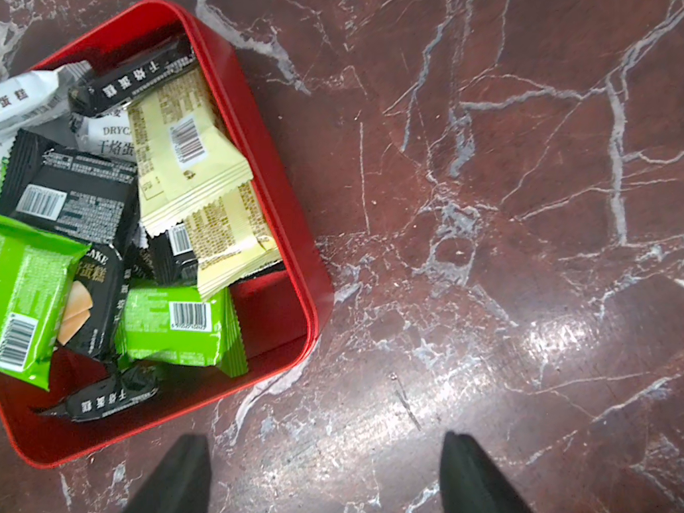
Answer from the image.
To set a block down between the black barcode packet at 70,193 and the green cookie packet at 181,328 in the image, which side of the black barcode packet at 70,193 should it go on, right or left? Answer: right
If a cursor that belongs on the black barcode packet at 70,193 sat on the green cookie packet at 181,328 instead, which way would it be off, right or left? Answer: right
